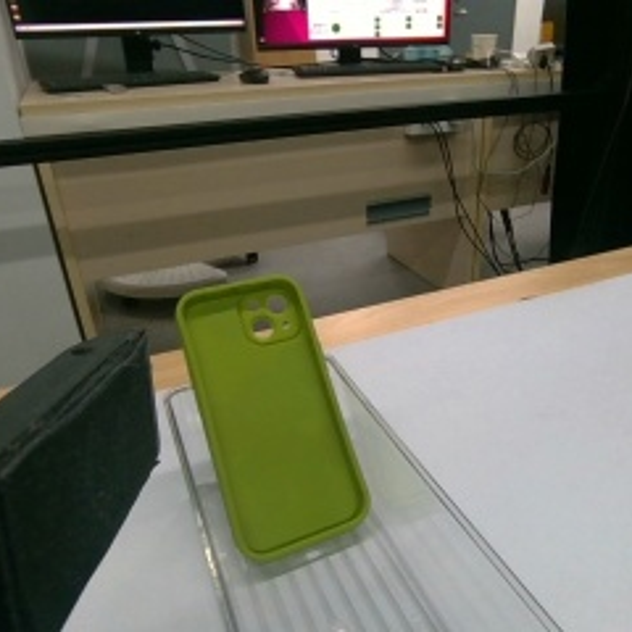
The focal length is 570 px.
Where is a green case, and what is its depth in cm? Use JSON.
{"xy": [280, 443], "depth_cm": 31.9}
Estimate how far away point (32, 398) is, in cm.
7.0
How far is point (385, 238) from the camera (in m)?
2.33
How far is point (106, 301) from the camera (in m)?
2.02
